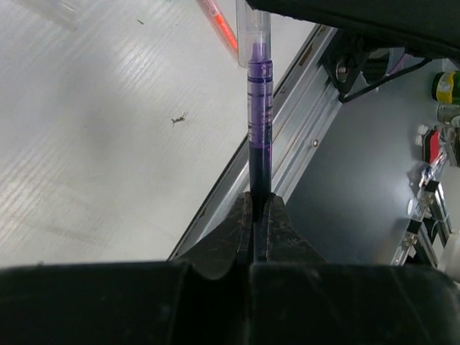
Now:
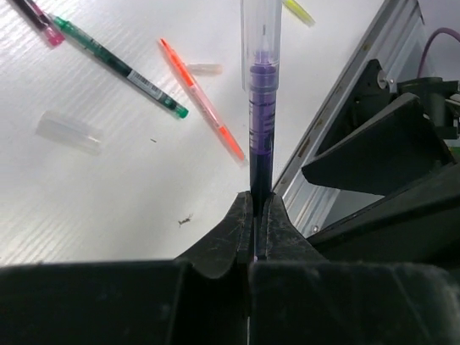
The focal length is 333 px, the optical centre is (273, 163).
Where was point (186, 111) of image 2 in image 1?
out of view
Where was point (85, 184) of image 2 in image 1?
[63, 64]
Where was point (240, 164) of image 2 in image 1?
[237, 62]
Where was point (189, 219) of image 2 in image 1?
[183, 118]
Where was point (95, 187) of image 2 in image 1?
[75, 69]
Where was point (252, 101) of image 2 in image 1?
moved
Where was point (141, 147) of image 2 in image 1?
[126, 28]
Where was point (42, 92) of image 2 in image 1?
out of view
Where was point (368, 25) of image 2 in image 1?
out of view
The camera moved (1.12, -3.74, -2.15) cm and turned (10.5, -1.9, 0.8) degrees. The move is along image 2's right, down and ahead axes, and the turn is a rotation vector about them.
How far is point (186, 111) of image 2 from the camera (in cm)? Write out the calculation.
In image 1: out of view, so can't triangulate
Depth ≈ 29.2 cm
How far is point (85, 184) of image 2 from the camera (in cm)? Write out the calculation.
In image 1: (63, 64)
Lens distortion: small
Without the rotation = (63, 64) rotated by (-10.5, 1.9, -0.8) degrees = (84, 132)
Shift in y = 132 − 184 = -52 px
Pixels from centre = 132 − 163 = -31 px
Depth = (focal length × move down − pixels from centre × move ahead) ÷ shift = (333 × (-3.74) − (-31) × (-2.15)) ÷ (-52) = (-1245.42 − 66.65) ÷ (-52) = -1312.07 ÷ (-52) = 25.2 cm
